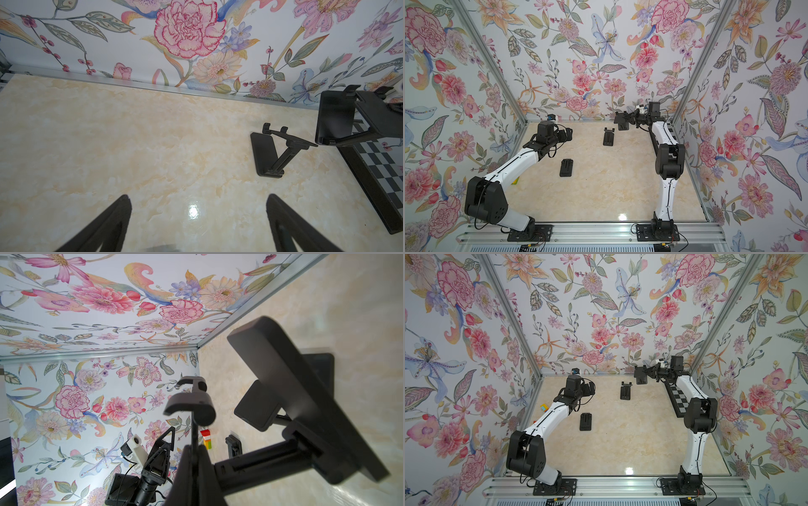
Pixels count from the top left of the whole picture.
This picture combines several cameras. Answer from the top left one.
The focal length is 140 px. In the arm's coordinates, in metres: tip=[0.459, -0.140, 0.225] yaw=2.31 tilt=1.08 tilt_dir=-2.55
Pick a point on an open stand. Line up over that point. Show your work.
Open stand: at (263, 152)
Spot straight below the gripper: (170, 217)
Gap right in the picture ≈ 0.236 m
Gap up in the picture ≈ 0.141 m
Picture right, in the arm's axes = (cos(yaw), sin(yaw)) = (cos(2.31), sin(2.31)) = (-0.674, 0.739)
Picture up, in the arm's axes = (-sin(yaw), cos(yaw)) = (-0.739, -0.674)
Move = gap right × picture right + gap up × picture up = 0.236 × (-0.674, 0.739) + 0.141 × (-0.739, -0.674) = (-0.263, 0.079) m
Target = tip + move = (0.459, -0.140) + (-0.263, 0.079) = (0.196, -0.061) m
Length of the move = √((-0.263)² + 0.079²) = 0.275 m
Already lined up (within 0.02 m)? 0.275 ≥ 0.02, so no
